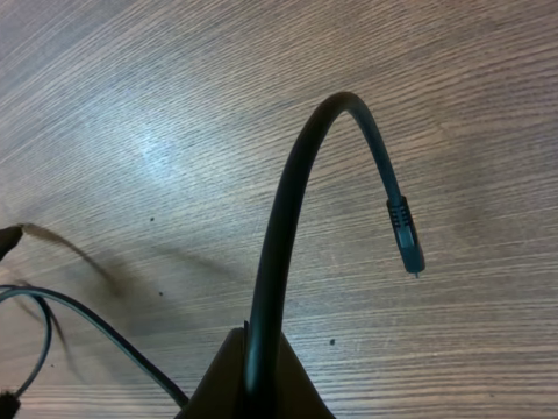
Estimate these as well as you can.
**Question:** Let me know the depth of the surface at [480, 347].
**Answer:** Its depth is about 22.6 centimeters.

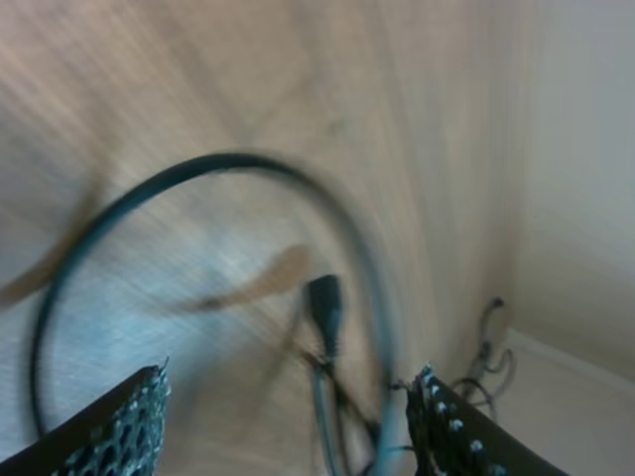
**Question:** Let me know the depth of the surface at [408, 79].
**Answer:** Its depth is about 26.1 centimeters.

